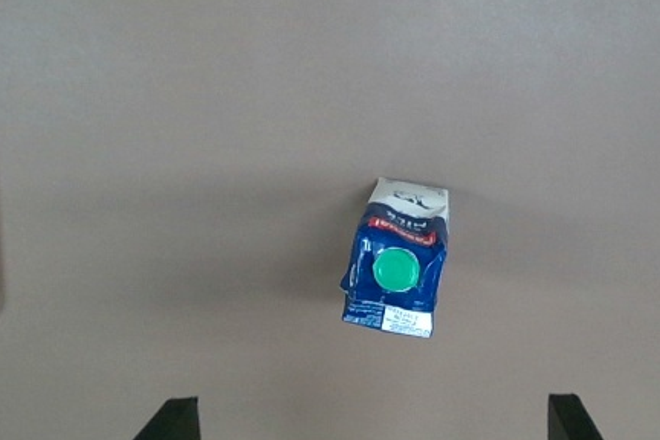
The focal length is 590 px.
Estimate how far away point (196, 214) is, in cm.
64.4
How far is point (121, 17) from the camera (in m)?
0.609
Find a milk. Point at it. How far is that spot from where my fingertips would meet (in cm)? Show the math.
Where the fingertips would meet: pixel (374, 405), depth ≈ 16.4 cm
Milk: pixel (397, 262), depth ≈ 43.7 cm
Ahead = object depth - fingertip depth = 43.7 - 16.4 = 27.3 cm
Right of the fingertips ≈ 0.0 cm
Down from the fingertips ≈ -0.7 cm
Total distance = √(ahead² + right² + down²) = √(27.3² + 0.0² + (-0.7)²) = 27.3 cm
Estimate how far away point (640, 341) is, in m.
0.660
